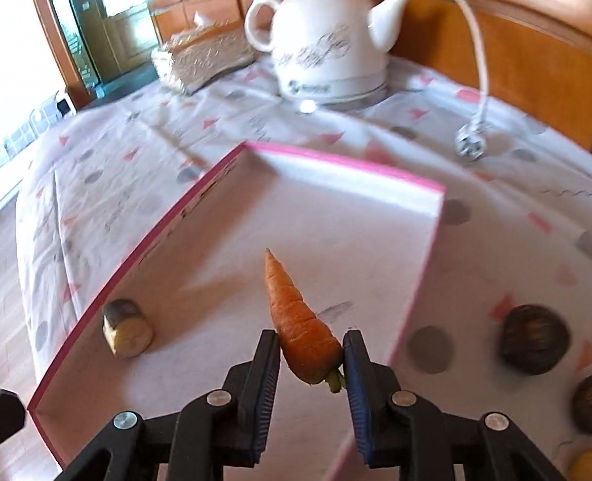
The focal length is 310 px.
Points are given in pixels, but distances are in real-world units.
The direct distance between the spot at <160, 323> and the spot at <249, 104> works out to 329 millimeters.
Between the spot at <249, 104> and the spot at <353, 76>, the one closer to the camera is the spot at <353, 76>.
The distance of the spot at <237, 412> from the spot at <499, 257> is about 211 millimeters.
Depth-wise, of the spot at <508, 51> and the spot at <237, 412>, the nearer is the spot at <237, 412>.
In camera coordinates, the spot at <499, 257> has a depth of 197 millimeters.
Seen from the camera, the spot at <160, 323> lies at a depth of 200 millimeters.
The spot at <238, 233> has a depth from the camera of 244 millimeters.
